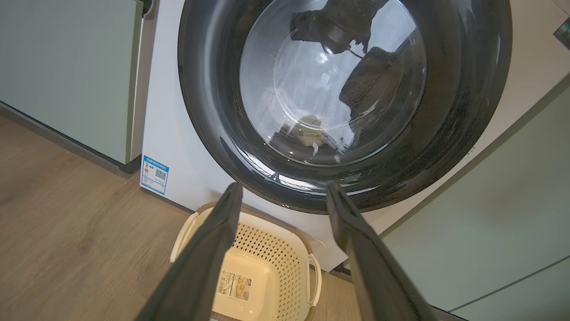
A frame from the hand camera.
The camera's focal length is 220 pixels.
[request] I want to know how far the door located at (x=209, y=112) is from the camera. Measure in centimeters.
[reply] The depth is 39.8 centimetres.
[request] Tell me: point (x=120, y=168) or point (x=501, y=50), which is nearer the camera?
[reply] That's point (x=501, y=50).
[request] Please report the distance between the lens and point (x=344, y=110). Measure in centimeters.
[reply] I'd estimate 40.5 centimetres.
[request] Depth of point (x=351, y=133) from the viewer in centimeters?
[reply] Its depth is about 42.0 centimetres.
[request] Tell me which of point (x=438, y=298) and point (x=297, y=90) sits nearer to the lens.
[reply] Point (x=297, y=90).
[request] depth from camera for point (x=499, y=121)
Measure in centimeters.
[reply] That's 32.8 centimetres.
